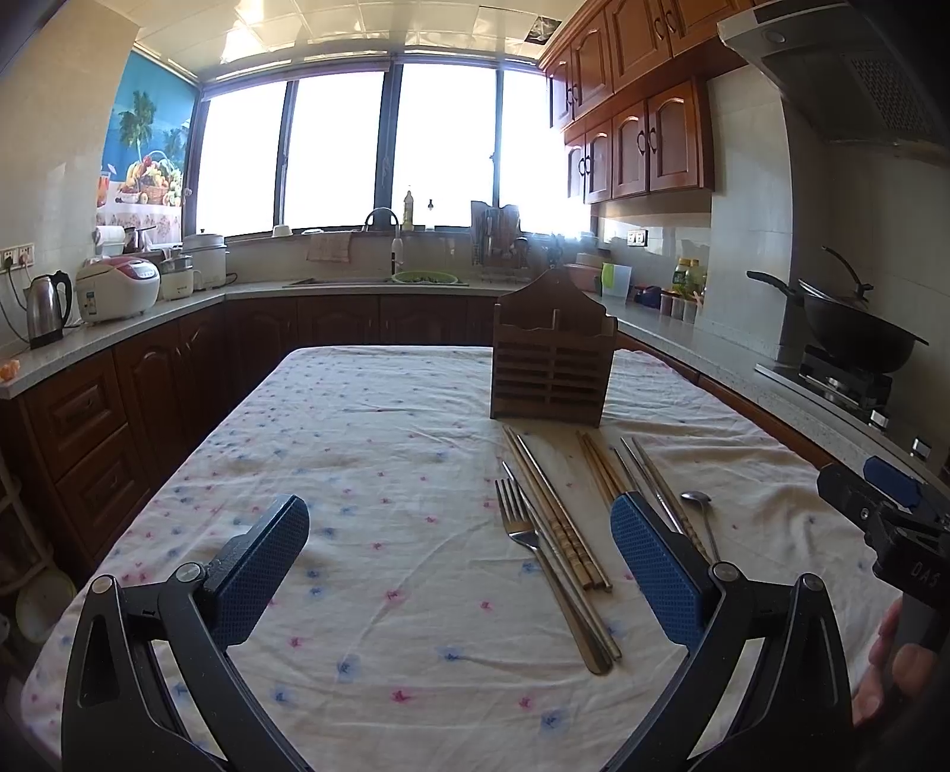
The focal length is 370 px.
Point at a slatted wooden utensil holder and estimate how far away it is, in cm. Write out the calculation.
Pixel: (553, 363)
Opposite edges: (492, 341), (614, 351)
Apparent size = sqrt((614 - 492)**2 + (351 - 341)**2) = 122 px
True size ~ 14.4 cm
Depth = focal length * true size / apparent size = 370 * 14.4 / 122 = 43.7 cm
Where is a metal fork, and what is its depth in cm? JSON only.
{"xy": [523, 529], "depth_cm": 26.0}
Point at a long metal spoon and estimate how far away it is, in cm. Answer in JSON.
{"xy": [697, 497], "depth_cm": 28.2}
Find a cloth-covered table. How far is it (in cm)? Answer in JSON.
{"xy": [380, 452], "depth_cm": 35.7}
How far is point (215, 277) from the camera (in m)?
1.53
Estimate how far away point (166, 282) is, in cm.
117.3
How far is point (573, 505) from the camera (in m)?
0.29
